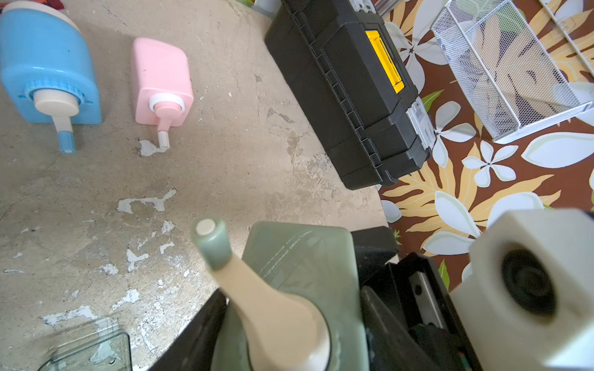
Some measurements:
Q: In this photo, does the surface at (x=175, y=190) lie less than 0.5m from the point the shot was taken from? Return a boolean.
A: true
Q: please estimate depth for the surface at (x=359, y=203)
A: 0.536m
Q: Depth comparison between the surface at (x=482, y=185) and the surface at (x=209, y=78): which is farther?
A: the surface at (x=482, y=185)
